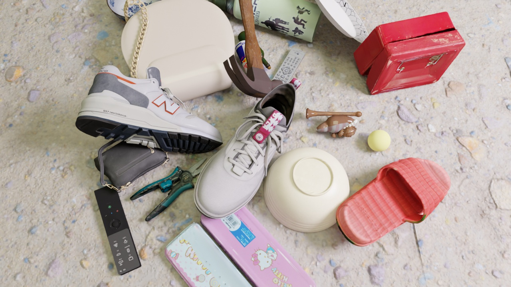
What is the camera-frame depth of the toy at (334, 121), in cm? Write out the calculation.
Opposite edges: (305, 112), (361, 116)
Physical size parallel to the image plane: about 10.4 cm
Apparent size = sqrt((361 - 305)^2 + (116 - 112)^2) = 56 px
Focal length: about 370 px
Depth = focal length * physical size / apparent size = 370 * 10.4 / 56 = 68.7 cm
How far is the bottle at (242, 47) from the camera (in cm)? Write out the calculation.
Opposite edges: (240, 32), (270, 68)
Physical size parallel to the image plane: about 9.8 cm
Apparent size = sqrt((270 - 240)^2 + (68 - 32)^2) = 47 px
Depth = focal length * physical size / apparent size = 370 * 9.8 / 47 = 77.1 cm
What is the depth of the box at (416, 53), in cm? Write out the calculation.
Opposite edges: (355, 63), (464, 41)
Physical size parallel to the image plane: about 21.5 cm
Apparent size = sqrt((464 - 355)^2 + (63 - 41)^2) = 111 px
Depth = focal length * physical size / apparent size = 370 * 21.5 / 111 = 71.7 cm
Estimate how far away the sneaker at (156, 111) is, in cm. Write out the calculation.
Opposite edges: (78, 113), (222, 143)
Physical size parallel to the image plane: about 24.4 cm
Apparent size = sqrt((222 - 78)^2 + (143 - 113)^2) = 147 px
Depth = focal length * physical size / apparent size = 370 * 24.4 / 147 = 61.4 cm
